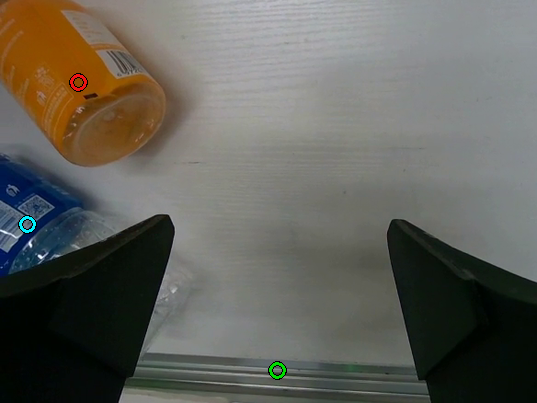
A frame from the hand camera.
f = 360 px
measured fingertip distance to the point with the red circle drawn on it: 12 cm
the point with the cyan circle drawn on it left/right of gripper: left
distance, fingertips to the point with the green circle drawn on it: 19 cm
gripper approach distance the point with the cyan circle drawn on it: 3 cm
